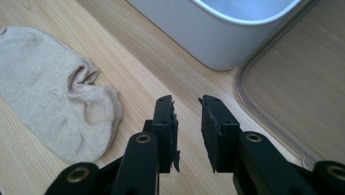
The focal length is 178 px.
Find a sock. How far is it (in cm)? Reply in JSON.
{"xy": [52, 93], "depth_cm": 18.6}
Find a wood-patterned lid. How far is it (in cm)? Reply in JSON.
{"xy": [300, 81], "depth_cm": 18.3}
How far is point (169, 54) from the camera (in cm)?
19.8
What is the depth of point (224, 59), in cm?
16.0
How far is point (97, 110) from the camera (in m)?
0.18
